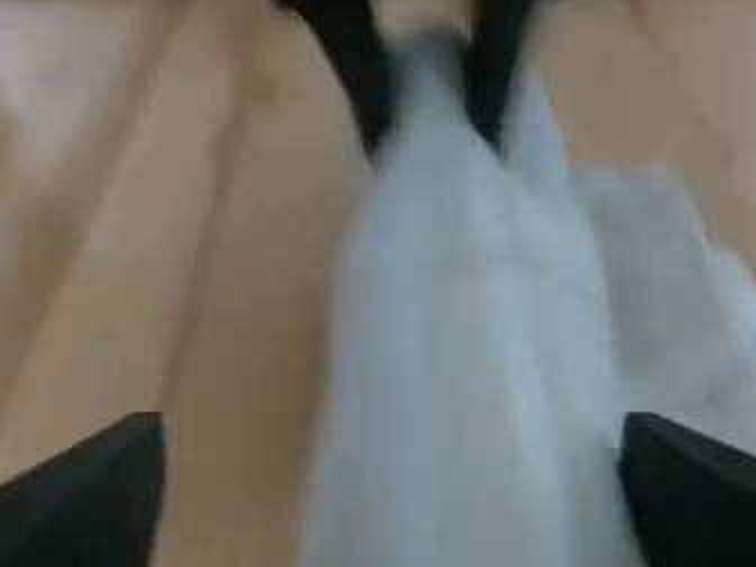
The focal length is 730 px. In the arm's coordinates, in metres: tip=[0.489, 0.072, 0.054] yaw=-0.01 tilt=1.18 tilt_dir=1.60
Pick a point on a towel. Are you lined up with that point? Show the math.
Towel: pixel (482, 361)
Going straight down, the gripper lands at: (398, 462)
Offset right in the image ~ 0.015 m
Offset up in the image ~ 0.017 m
Image right, in the arm's axes = (cos(yaw), sin(yaw)) = (cos(-0.01), sin(-0.01)) = (1.000, -0.010)
Image up, in the arm's axes = (-sin(yaw), cos(yaw)) = (0.010, 1.000)
Move = offset right * image right + offset up * image up = 0.015 * (1.000, -0.010) + 0.017 * (0.010, 1.000) = (0.015, 0.017) m
Target = tip + move = (0.489, 0.072) + (0.015, 0.017) = (0.504, 0.089) m
Distance to move = sqrt(0.015**2 + 0.017**2) = 0.023 m
Lined up (within 0.02 m)? 0.023 >= 0.02, so no
